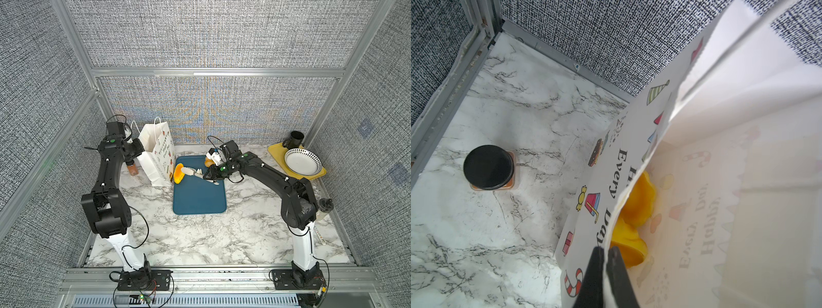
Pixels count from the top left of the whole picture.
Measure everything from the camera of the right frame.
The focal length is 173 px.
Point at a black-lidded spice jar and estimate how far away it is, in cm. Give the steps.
Position in the image: (488, 166)
Opposite edges: (488, 145), (489, 190)
Apparent size = √((489 − 488)² + (190 − 145)²) = 45 px
Actual size ≈ 4.3 cm
Distance from the camera = focal length × actual size ÷ apparent size = 173 × 4.3 ÷ 45 = 16.5 cm
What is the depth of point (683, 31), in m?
0.277
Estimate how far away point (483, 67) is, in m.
0.286
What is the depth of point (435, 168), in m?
0.239
